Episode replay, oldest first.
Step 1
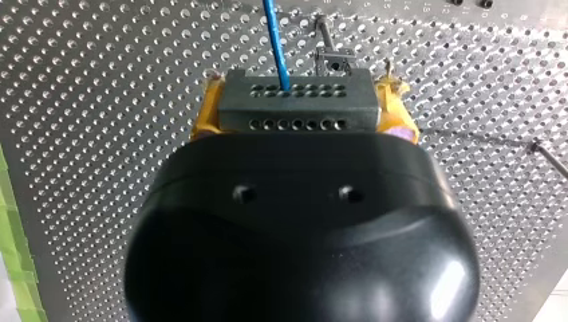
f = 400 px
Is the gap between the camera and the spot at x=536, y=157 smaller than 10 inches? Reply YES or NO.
NO
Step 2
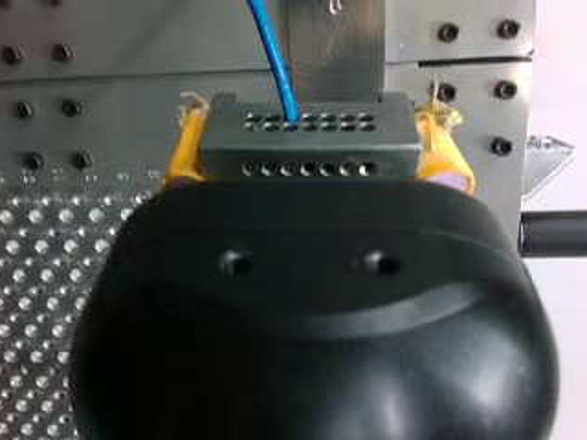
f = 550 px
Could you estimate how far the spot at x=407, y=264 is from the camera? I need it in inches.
about 3.0 inches
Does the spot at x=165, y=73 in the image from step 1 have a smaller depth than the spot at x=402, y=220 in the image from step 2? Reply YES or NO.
NO
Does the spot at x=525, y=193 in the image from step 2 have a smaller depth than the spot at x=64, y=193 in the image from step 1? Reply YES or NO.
YES
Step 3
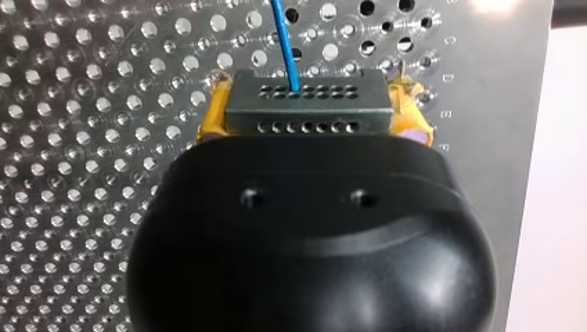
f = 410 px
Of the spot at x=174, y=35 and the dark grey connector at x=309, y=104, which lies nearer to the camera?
the dark grey connector at x=309, y=104
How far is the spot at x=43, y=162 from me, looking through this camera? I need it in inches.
about 11.0 inches
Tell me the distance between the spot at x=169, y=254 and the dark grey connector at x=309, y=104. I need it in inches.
about 2.5 inches
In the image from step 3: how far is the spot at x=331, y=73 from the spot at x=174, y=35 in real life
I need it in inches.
about 3.6 inches
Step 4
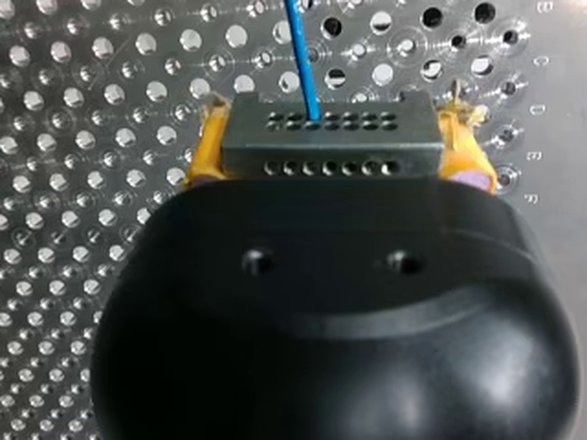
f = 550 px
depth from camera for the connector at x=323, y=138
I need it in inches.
about 4.6 inches
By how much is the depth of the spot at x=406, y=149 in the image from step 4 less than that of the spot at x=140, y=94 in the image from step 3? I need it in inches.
5.4 inches
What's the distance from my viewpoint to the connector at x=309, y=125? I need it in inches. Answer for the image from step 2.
about 5.0 inches
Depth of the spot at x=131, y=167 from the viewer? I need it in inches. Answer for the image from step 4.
about 10.6 inches
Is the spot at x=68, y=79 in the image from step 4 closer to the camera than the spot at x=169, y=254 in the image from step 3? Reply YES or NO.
NO
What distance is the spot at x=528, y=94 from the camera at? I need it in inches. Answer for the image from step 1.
about 17.8 inches
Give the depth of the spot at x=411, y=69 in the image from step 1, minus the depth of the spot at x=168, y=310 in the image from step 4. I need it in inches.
14.4 inches
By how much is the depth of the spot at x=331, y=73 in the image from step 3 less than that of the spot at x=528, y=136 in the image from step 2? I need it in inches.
4.0 inches
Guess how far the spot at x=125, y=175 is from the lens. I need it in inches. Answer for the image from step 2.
about 13.1 inches
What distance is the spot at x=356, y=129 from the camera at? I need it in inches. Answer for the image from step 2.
about 4.9 inches
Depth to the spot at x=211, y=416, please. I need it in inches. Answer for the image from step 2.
about 2.6 inches
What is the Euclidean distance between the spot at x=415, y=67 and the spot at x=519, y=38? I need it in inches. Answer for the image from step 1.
about 4.2 inches
